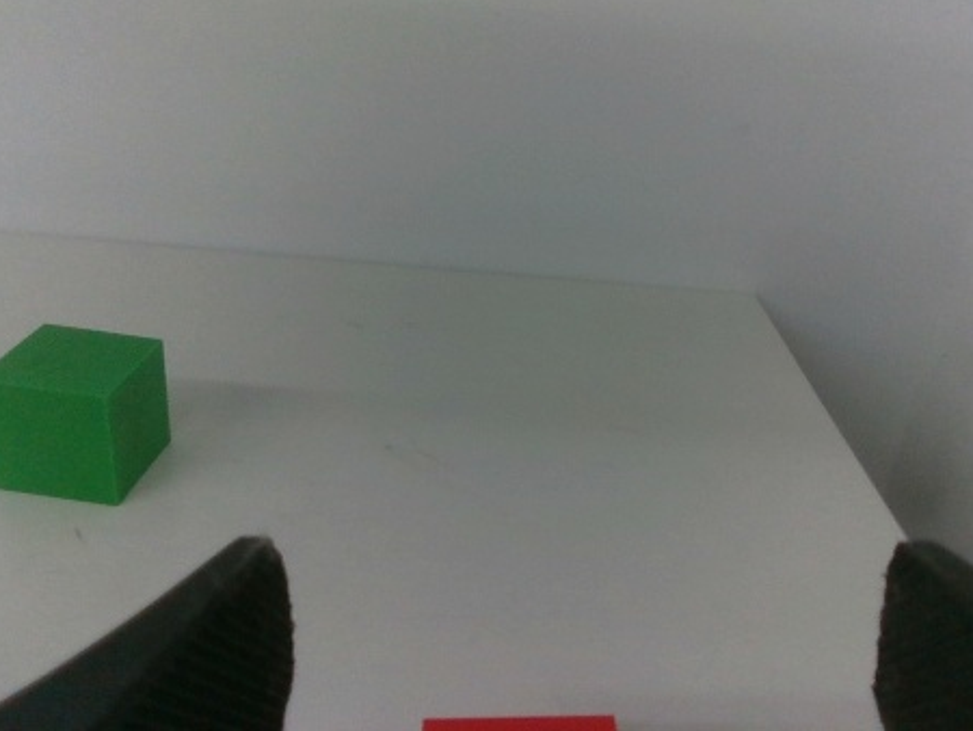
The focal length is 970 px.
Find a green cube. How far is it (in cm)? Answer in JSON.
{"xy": [72, 392], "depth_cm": 37.1}
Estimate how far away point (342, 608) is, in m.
0.354
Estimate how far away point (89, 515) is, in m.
0.387
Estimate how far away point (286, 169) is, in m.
0.614
